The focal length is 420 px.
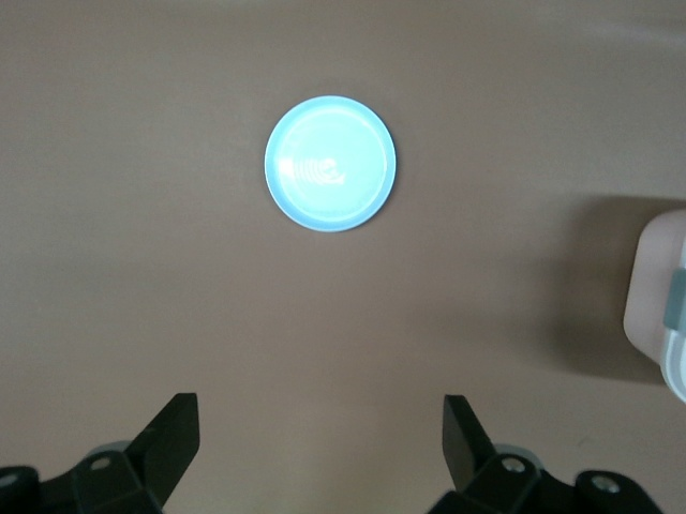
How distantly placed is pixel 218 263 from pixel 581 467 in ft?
2.050

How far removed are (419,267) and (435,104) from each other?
0.227 meters

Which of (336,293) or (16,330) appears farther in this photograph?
(16,330)

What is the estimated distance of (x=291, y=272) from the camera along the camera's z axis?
0.623 meters

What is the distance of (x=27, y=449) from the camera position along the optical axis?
72.0cm

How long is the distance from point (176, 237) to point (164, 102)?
20.1 centimetres

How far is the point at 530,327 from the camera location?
594 millimetres

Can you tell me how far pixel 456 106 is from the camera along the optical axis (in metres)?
0.565

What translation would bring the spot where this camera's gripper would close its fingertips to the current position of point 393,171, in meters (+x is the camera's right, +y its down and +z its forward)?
(0.076, -0.186, 0.407)

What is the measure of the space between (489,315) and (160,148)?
21.50 inches

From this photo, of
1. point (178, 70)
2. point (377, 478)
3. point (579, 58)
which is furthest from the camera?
point (377, 478)

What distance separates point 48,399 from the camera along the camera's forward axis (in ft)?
2.305

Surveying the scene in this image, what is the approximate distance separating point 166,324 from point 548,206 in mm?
598

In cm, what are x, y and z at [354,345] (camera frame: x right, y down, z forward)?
(1.2, 12.6, 62.7)

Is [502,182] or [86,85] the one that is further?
[86,85]

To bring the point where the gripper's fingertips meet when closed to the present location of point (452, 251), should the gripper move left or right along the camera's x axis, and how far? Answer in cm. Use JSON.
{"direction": "right", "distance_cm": 16.2}

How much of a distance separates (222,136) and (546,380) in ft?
1.944

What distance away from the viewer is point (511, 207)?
57.4 centimetres

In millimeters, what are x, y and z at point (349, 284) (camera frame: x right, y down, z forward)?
(5, 34, 616)

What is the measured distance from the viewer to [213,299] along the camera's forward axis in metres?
0.644

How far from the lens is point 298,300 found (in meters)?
0.628

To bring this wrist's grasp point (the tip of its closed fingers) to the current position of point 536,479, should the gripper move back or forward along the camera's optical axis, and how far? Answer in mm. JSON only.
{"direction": "back", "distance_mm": 64}

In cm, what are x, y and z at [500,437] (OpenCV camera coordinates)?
(23.1, 26.5, 62.1)

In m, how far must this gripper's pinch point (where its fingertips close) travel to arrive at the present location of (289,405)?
0.521

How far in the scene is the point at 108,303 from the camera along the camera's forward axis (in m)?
0.666

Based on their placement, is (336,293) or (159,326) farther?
(159,326)

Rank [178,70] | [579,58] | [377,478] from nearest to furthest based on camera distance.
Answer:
[579,58] → [178,70] → [377,478]
